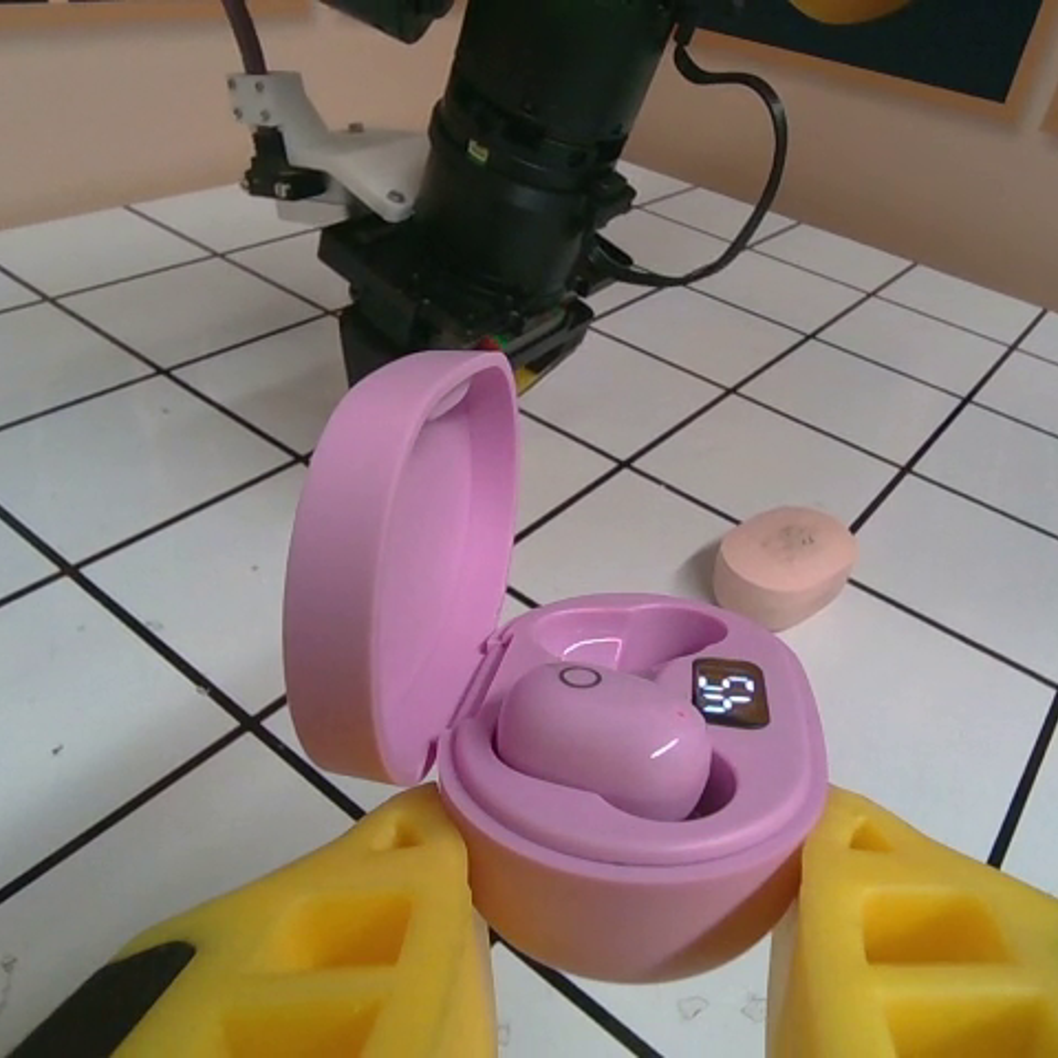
Direction check: does moving the purple oval plastic charging case @ (400, 662) to the lilac earbud @ (605, 732) mean going left or right in the image?
right
Keeping the small dark display @ (728, 688) where it is, which way must the purple oval plastic charging case @ (400, 662) be moved to reach it, right or left?
right
